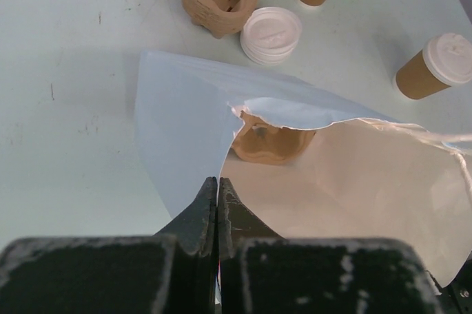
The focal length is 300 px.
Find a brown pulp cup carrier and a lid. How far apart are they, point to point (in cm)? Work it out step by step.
Brown pulp cup carrier: pixel (206, 2), depth ≈ 41.6 cm
Lid: pixel (450, 55), depth ≈ 46.1 cm
Offset in the image plane ≈ 38.6 cm
Depth offset = 46.1 - 41.6 = 4.5 cm
Distance = √(offset in the image plane² + depth offset²) = √(38.6² + 4.5²) = 38.9 cm
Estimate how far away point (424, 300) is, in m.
0.03
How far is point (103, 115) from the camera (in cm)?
41.0
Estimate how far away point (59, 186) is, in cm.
37.0
